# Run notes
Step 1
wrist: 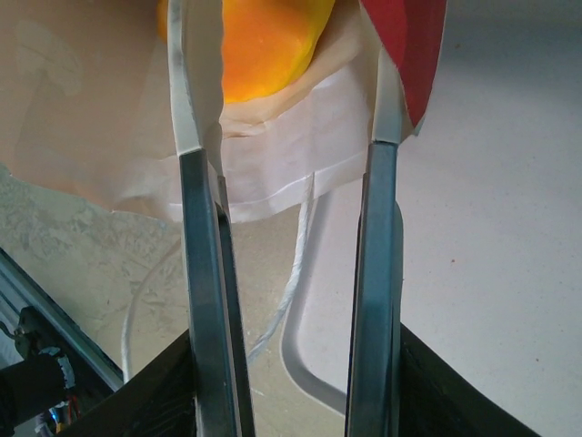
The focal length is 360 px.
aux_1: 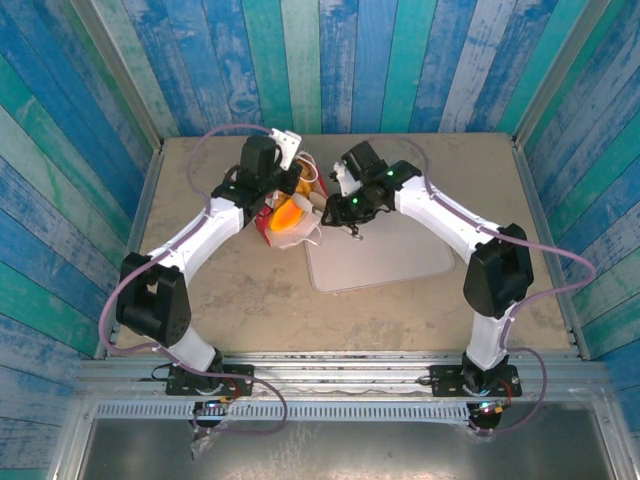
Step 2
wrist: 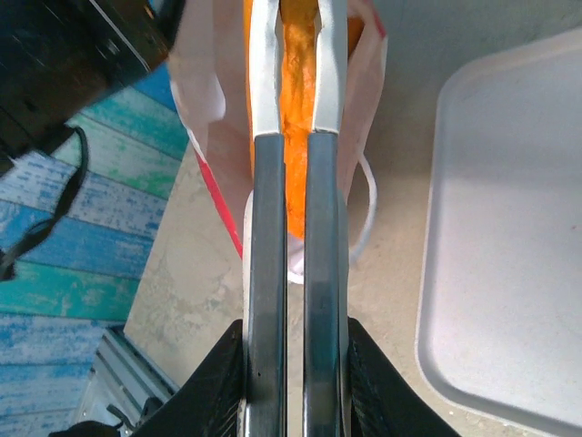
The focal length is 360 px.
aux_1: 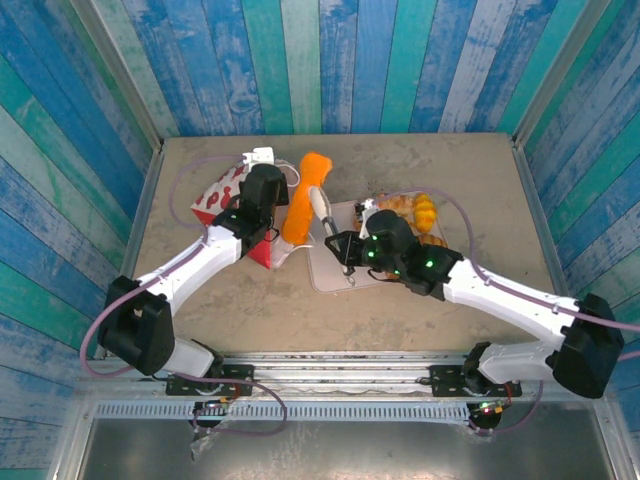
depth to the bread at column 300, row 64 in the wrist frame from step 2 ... 108 mm
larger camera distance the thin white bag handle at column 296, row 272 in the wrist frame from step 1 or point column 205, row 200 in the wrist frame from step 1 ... the thin white bag handle at column 296, row 272 in the wrist frame from step 1
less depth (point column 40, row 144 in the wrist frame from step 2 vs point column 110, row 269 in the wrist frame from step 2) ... point column 40, row 144 in the wrist frame from step 2
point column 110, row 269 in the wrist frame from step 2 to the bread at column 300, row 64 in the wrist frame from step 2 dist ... 632 mm
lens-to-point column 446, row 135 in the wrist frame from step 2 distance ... 305 mm
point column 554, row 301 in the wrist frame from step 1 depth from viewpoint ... 190 mm
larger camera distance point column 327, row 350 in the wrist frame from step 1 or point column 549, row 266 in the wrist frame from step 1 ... point column 327, row 350 in the wrist frame from step 1
